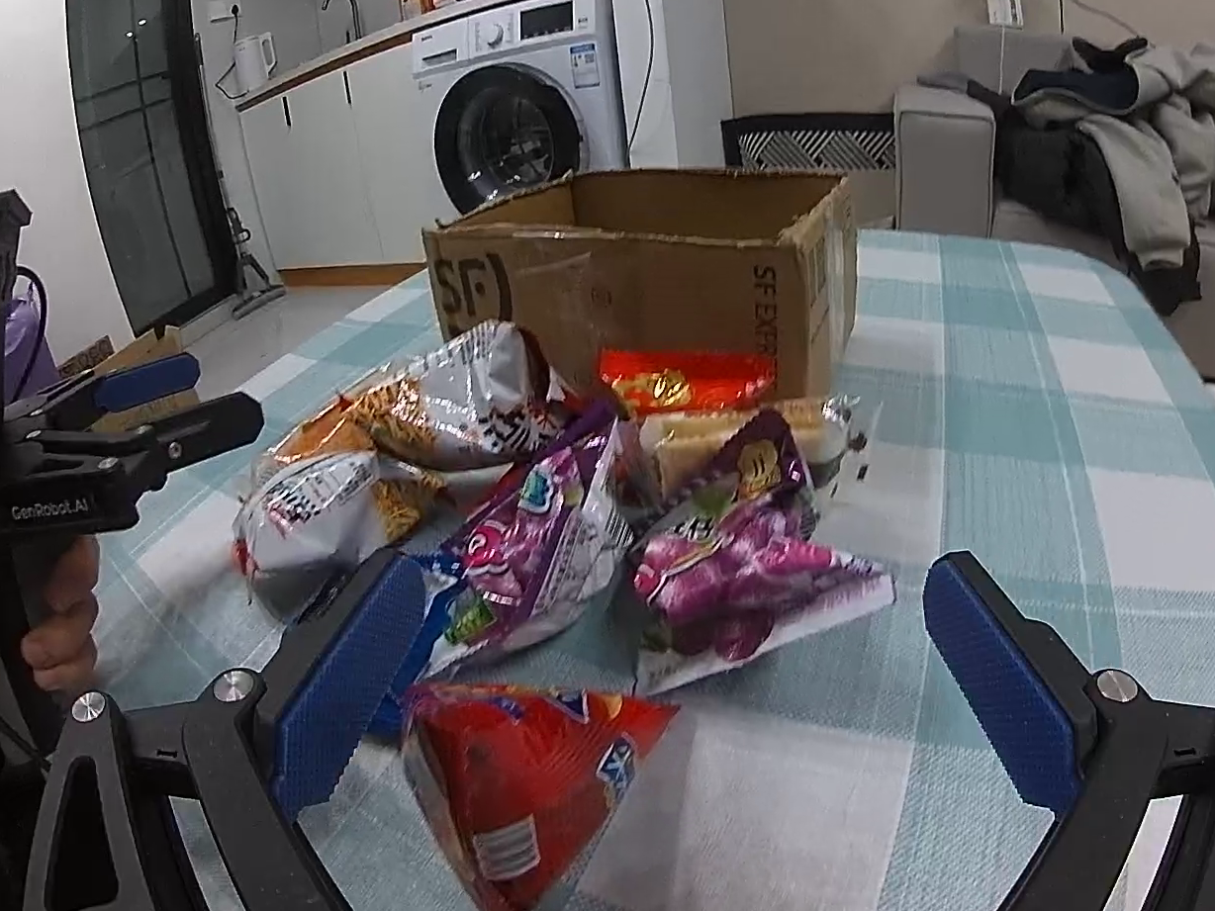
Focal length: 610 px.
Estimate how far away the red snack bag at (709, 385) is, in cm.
25.9
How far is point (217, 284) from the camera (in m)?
2.371
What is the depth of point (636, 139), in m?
1.655
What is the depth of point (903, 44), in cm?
186.3
